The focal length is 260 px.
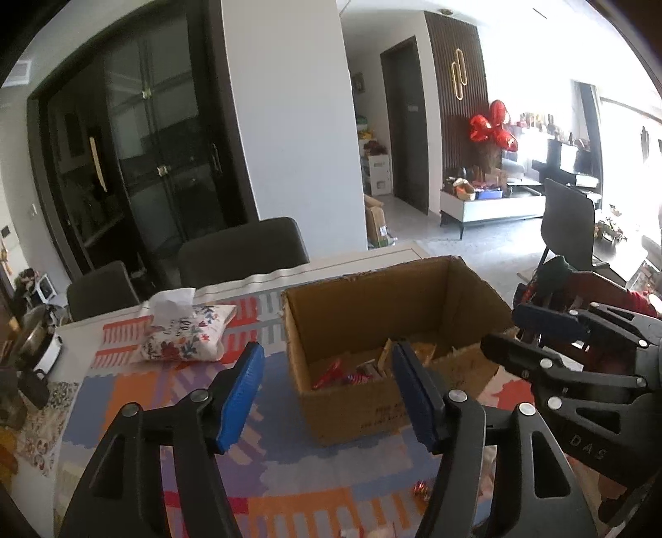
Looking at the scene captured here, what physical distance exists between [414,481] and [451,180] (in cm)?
244.7

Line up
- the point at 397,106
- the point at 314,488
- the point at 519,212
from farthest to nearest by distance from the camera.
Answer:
the point at 397,106
the point at 519,212
the point at 314,488

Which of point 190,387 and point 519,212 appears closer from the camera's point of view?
point 190,387

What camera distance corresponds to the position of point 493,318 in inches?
9.79

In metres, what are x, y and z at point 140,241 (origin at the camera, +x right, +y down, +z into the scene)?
(-1.200, -0.255, 1.290)

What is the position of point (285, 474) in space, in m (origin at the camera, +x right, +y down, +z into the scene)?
(-0.052, 0.236, 0.243)

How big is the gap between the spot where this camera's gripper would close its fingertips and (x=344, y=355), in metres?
0.262

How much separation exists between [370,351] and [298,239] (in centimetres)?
39.8

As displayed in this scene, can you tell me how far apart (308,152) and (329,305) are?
3.641ft

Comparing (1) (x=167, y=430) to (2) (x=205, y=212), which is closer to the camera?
(1) (x=167, y=430)

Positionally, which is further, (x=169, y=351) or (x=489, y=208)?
(x=489, y=208)

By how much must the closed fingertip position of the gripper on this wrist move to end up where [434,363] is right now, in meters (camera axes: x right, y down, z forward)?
(0.089, 0.033, 0.061)

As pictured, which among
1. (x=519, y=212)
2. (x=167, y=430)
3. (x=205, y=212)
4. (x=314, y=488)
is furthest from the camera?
(x=519, y=212)

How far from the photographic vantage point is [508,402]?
0.263 meters

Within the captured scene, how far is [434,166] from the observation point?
7.368 feet

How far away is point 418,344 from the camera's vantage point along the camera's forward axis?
35.5 cm

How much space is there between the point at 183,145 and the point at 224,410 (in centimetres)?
149.2

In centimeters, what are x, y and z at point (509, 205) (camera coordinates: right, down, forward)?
(185.7, -77.2, 203.3)

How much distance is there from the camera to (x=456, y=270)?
12.24 inches

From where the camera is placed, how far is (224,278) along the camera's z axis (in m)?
0.657

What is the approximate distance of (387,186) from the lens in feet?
11.178

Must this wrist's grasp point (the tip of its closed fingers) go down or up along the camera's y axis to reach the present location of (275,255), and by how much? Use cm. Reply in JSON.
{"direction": "up", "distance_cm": 10.4}

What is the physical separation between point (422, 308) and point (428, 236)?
7.017 feet

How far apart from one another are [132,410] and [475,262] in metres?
2.188

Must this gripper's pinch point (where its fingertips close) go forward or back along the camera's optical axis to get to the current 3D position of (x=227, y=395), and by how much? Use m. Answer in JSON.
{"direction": "back", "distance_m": 0.053}

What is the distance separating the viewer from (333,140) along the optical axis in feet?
3.859

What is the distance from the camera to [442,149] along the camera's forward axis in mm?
2017
